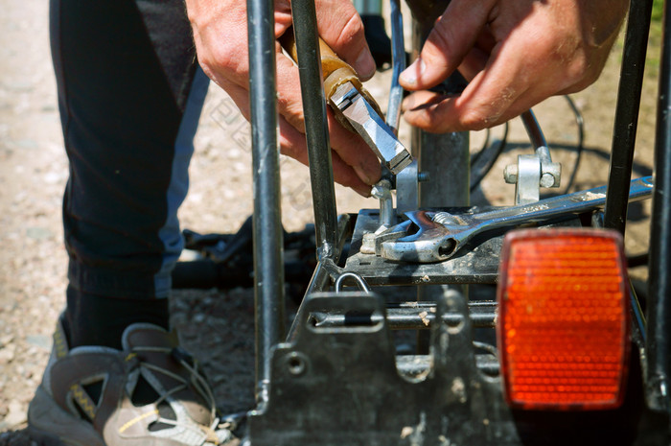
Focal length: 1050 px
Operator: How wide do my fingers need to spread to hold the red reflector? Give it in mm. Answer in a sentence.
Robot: I'd say 59 millimeters.
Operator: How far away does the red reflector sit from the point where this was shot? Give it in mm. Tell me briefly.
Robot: Roughly 476 millimeters from the viewpoint.
